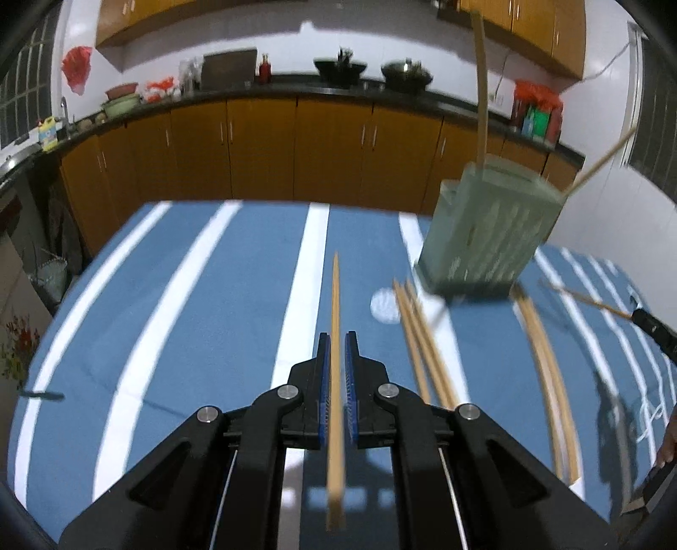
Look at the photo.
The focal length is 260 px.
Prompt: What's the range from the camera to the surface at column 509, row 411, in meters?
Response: 0.173

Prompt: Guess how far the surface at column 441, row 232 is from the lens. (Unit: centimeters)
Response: 24.0

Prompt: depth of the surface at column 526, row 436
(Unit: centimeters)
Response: 15.1

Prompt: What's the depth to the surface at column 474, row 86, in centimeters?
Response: 137.2

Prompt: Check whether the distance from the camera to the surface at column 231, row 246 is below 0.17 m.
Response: No

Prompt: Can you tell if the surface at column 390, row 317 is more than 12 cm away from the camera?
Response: Yes

